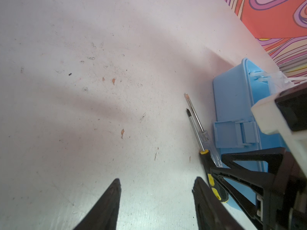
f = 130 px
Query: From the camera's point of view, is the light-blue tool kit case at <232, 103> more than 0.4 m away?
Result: No
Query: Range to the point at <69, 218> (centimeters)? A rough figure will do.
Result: Roughly 12 cm.
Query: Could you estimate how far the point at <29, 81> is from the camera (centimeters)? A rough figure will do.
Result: 12 cm from the camera.
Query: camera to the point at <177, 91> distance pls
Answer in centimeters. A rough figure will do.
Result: Roughly 23 cm.
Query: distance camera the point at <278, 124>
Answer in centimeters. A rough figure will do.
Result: 11 cm.
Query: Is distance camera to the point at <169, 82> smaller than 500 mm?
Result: Yes
